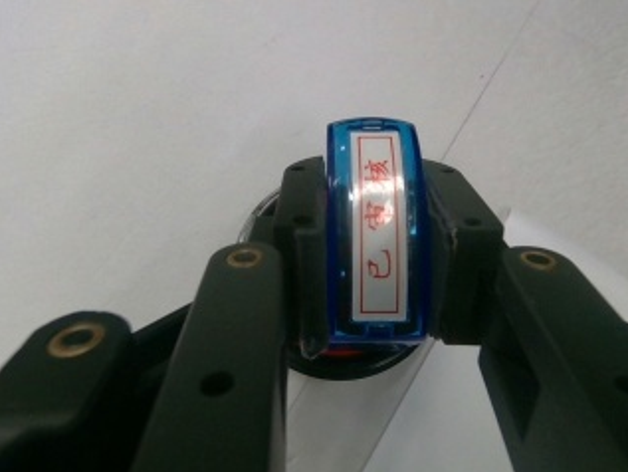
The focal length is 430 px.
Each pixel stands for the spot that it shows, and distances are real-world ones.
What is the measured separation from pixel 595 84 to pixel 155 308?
0.199 m

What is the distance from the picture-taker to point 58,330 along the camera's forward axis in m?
0.065

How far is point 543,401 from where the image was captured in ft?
0.199

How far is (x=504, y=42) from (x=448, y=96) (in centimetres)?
4.1

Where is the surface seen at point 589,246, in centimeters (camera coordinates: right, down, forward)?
(10.4, 0.4, 15.5)

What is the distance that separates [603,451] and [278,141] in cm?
14.2

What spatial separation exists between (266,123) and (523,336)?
0.129 metres

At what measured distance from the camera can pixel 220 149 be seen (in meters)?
0.165

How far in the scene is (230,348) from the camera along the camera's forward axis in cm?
6.0

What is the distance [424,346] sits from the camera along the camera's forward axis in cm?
14.3

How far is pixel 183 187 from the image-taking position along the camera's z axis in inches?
6.28

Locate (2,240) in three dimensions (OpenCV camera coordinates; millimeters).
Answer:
(-106, 2, 152)

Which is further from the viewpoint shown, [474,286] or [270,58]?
[270,58]

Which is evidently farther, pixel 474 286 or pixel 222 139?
pixel 222 139

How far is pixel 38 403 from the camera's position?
0.173 feet

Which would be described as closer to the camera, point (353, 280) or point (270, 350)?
point (270, 350)

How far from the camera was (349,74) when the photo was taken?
0.580ft
